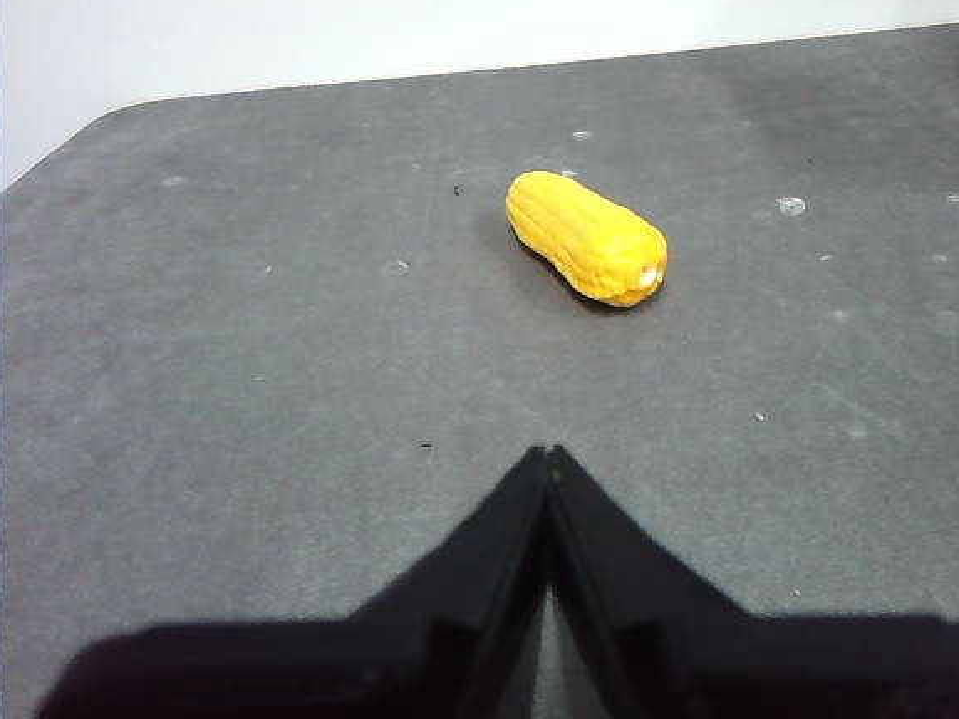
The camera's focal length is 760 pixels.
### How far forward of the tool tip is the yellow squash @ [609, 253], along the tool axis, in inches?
9 inches forward.

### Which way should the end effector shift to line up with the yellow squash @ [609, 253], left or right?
Easy: right.

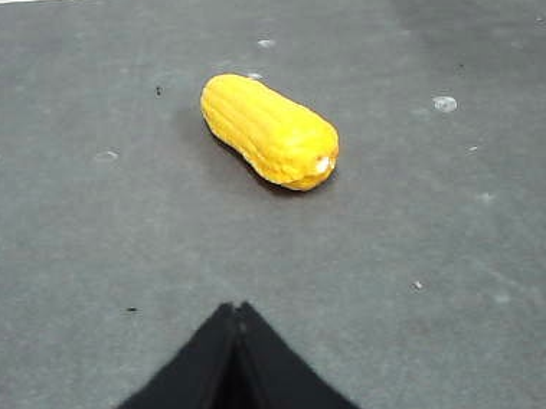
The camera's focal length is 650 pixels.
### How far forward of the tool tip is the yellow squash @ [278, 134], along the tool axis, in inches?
9 inches forward.

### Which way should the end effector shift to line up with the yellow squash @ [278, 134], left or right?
Easy: right.

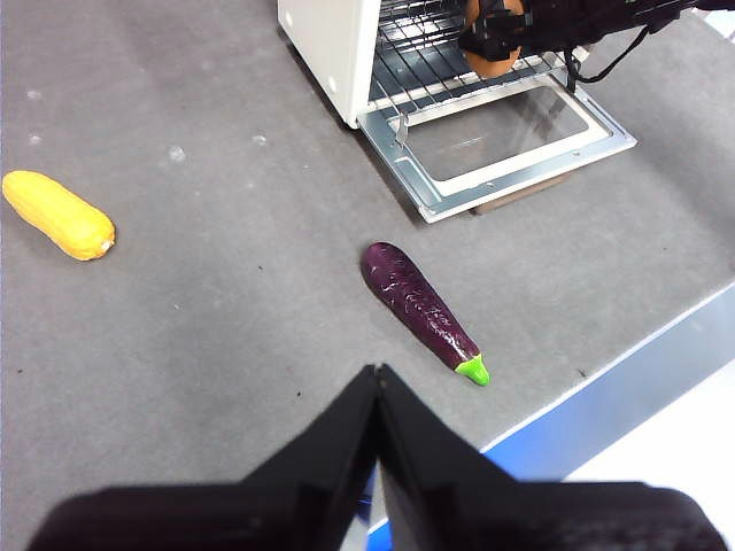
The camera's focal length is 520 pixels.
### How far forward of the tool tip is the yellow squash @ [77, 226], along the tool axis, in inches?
14 inches forward.

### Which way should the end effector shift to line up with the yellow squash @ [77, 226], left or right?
Easy: left.

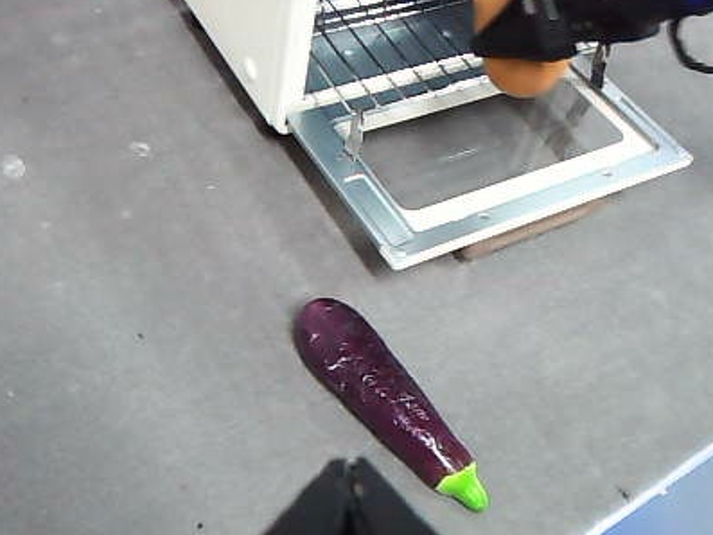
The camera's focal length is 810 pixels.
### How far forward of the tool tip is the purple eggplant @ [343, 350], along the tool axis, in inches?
14 inches forward.

